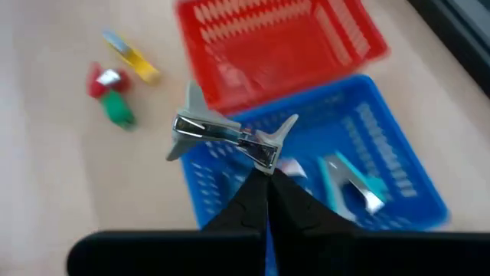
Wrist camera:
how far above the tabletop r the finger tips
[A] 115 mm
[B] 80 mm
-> [A]
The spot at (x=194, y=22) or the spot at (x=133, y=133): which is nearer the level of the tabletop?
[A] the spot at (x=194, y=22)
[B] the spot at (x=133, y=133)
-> [B]
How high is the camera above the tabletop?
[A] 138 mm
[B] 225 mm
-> [B]
